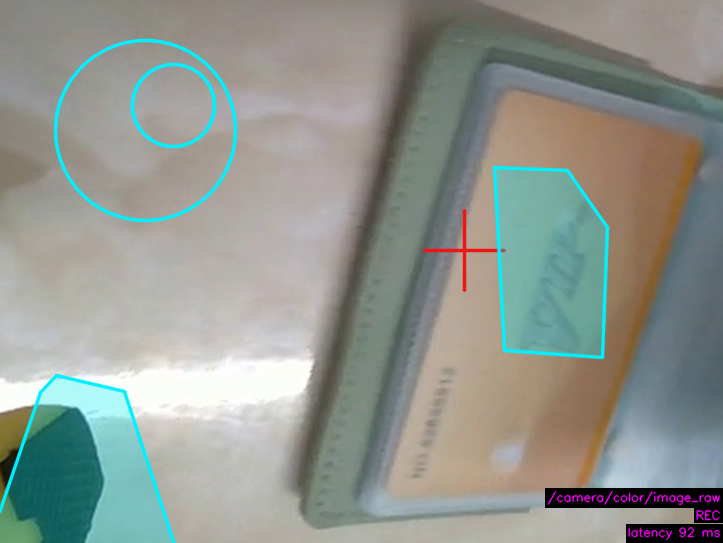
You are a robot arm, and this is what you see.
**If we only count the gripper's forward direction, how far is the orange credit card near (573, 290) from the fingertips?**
~6.6cm.

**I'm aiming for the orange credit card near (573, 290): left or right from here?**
Right.

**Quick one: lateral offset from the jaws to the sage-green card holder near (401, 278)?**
0.6cm to the left.

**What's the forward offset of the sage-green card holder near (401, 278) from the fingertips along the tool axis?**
~5.5cm.

